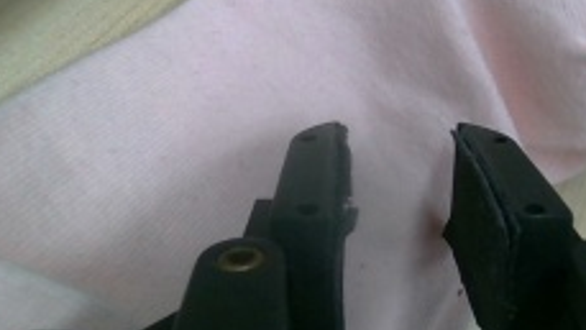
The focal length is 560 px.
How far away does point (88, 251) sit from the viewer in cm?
8.3

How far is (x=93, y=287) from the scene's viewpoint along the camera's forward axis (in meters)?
0.08

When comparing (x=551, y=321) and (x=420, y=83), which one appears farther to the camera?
(x=420, y=83)

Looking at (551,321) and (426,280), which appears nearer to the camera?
(551,321)

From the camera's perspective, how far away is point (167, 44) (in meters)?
0.11

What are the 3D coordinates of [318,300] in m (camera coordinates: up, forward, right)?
(-0.017, 0.071, 0.003)

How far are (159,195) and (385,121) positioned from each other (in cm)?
4.2

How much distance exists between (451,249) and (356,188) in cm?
2.0

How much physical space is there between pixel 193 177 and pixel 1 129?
0.03m

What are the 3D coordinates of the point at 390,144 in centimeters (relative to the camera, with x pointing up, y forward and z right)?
(0.4, 10.2, 1.8)

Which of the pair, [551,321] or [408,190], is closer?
[551,321]

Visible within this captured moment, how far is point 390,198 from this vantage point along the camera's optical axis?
0.326 feet

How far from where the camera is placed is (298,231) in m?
0.07

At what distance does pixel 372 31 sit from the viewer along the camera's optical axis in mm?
105

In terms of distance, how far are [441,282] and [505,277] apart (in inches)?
1.23

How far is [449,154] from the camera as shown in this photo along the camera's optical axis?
10.1cm

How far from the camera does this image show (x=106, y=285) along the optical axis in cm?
8.2

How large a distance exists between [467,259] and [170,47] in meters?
0.07

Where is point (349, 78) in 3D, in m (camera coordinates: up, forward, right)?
(0.017, 0.104, 0.011)

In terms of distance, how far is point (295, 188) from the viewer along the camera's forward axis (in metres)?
0.08
